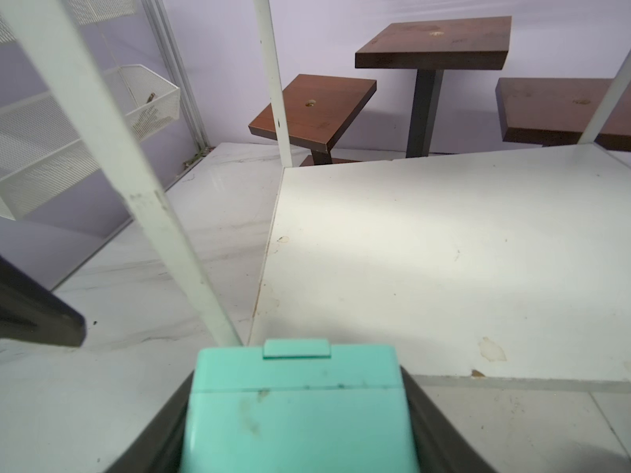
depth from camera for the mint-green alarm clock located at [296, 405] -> 70 mm
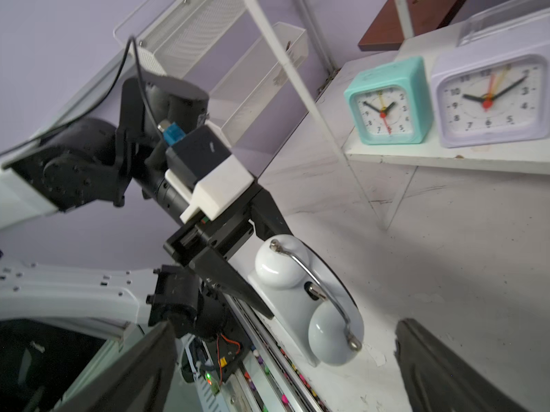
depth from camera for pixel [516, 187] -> 278 mm
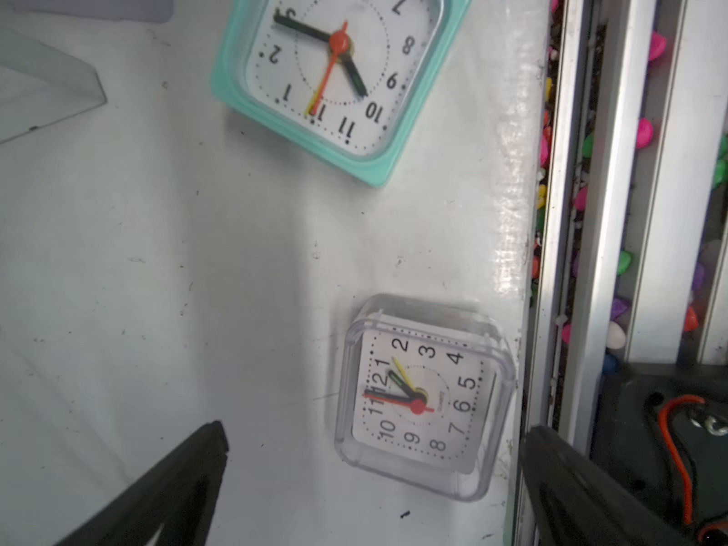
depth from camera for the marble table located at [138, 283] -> 147 mm
